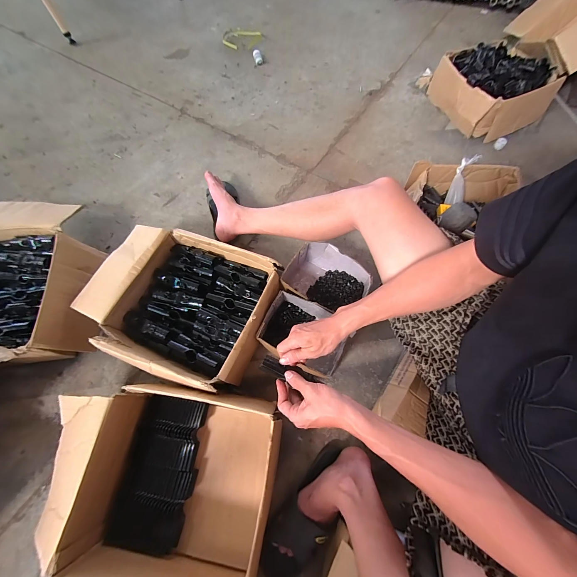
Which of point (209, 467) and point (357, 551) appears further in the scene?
point (209, 467)

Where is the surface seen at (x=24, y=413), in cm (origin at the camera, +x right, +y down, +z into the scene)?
(-64.0, 30.3, 60.1)

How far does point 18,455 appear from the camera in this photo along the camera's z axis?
0.566 meters

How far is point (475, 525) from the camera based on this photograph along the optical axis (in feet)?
0.854

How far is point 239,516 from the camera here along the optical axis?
49.9 centimetres

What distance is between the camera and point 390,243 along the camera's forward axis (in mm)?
496

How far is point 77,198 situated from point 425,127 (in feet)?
4.266

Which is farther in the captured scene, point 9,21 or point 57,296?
point 9,21

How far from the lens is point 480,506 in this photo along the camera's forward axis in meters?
0.261

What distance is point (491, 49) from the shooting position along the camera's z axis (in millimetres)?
900

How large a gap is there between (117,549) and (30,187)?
1103 mm

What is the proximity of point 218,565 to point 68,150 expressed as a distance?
52.38 inches

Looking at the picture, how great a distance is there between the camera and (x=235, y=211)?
69.7cm

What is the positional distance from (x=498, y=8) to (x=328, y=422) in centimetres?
216.0

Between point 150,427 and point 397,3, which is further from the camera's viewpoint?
point 397,3

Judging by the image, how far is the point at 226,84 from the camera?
41.88 inches

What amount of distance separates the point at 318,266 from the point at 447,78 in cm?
87.4

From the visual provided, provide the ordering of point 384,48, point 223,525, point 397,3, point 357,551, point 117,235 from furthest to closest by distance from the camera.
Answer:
point 397,3 > point 384,48 > point 117,235 > point 223,525 > point 357,551

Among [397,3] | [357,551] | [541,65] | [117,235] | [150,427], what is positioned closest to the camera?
[357,551]

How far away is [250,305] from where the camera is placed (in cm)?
61.2

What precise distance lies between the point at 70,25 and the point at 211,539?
2.022 metres

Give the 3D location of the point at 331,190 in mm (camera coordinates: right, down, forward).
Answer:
(149, -339, 857)

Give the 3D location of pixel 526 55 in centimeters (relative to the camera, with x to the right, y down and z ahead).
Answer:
(91.0, -89.0, 94.7)
